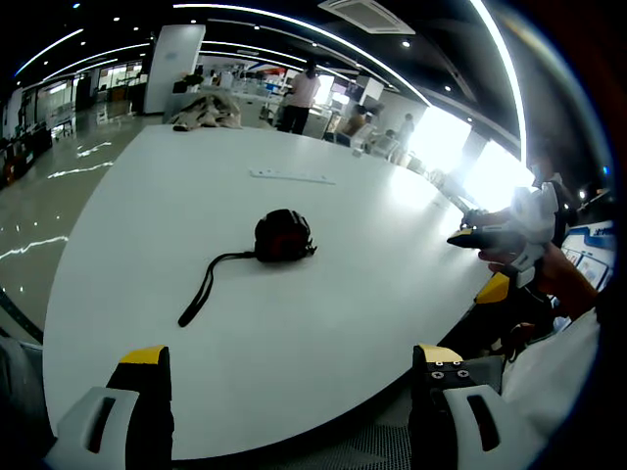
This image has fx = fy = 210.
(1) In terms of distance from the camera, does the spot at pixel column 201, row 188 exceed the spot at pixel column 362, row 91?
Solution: Nope.
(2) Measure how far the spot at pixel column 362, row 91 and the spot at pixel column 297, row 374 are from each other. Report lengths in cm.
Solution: 436.5 cm.
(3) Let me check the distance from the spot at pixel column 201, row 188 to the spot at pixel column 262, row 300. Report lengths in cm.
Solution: 31.4 cm.
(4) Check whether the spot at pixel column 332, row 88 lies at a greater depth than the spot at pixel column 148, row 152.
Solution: Yep.
